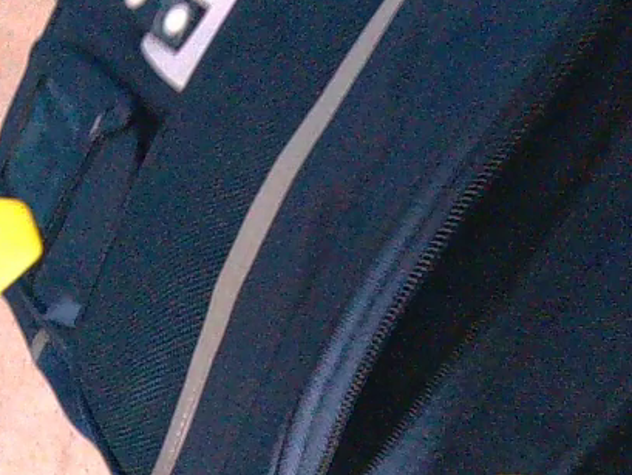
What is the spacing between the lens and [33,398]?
421 mm

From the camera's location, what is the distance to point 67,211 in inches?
11.74

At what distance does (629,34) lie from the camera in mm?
176

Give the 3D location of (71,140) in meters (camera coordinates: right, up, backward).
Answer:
(-0.124, 0.049, -0.304)

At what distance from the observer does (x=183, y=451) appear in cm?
19.5

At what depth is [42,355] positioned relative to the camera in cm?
34.5

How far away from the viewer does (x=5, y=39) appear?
566mm

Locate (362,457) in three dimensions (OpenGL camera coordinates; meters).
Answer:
(0.014, -0.067, -0.182)

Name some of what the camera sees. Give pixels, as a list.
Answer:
- backpack (428,138)

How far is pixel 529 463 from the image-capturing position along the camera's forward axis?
169 millimetres

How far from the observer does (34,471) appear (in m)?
0.402

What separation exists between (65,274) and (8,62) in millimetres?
356

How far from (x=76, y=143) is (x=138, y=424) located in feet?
0.509
